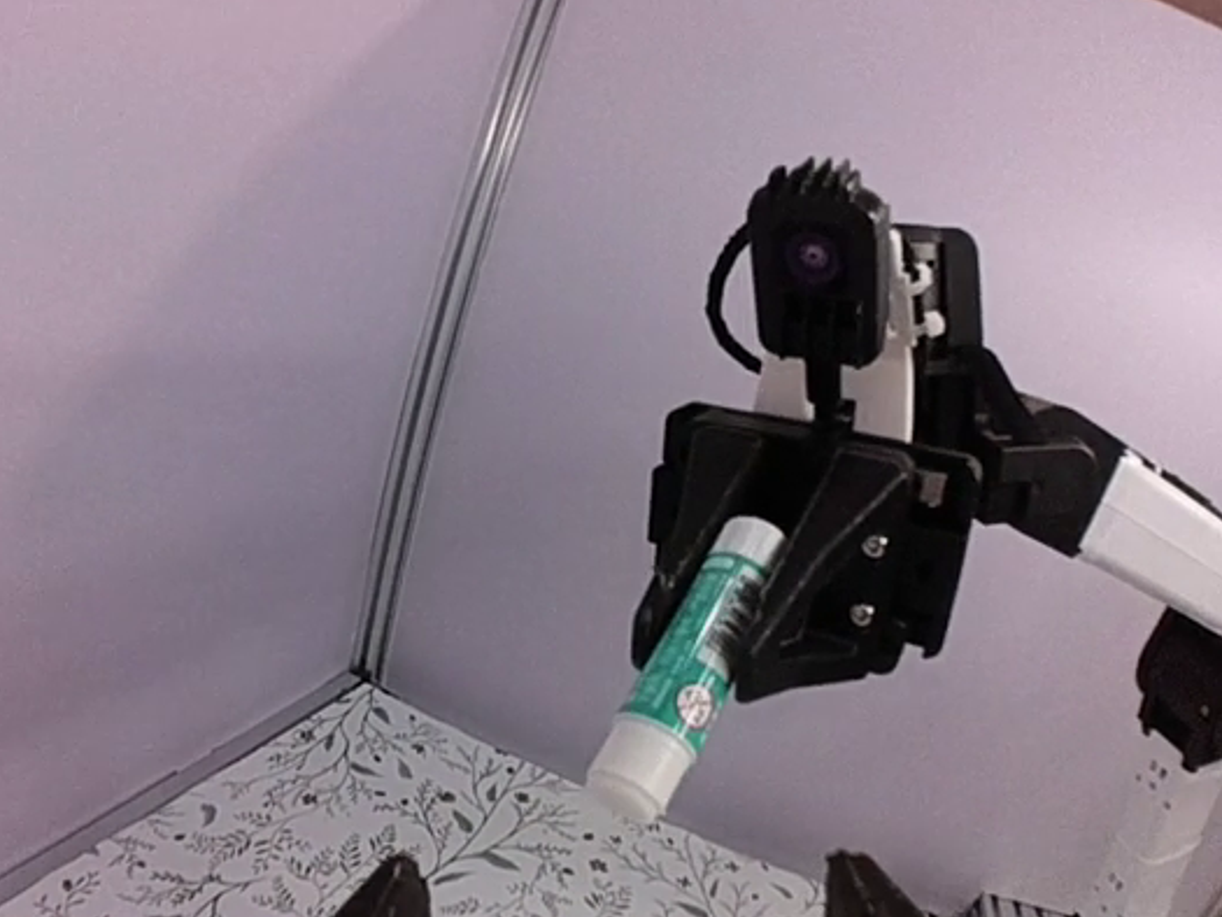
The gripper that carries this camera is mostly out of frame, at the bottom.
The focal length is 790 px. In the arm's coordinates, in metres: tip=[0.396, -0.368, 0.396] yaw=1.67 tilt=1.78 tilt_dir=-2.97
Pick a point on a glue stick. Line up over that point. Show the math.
Glue stick: at (659, 731)
Going straight down, the gripper lands: below the image
Offset right in the image: about 0.008 m
Offset up in the image: about 0.059 m
Image right, in the arm's axes = (cos(yaw), sin(yaw)) = (cos(1.67), sin(1.67)) = (-0.099, 0.995)
Image up, in the arm's axes = (-sin(yaw), cos(yaw)) = (-0.995, -0.099)
Move = offset right * image right + offset up * image up = 0.008 * (-0.099, 0.995) + 0.059 * (-0.995, -0.099) = (-0.059, 0.002) m
Target = tip + move = (0.396, -0.368) + (-0.059, 0.002) = (0.337, -0.366) m
Distance to move = sqrt((-0.059)^2 + 0.002^2) = 0.059 m
Lined up before moving (within 0.02 m)? 0.059 >= 0.02, so no
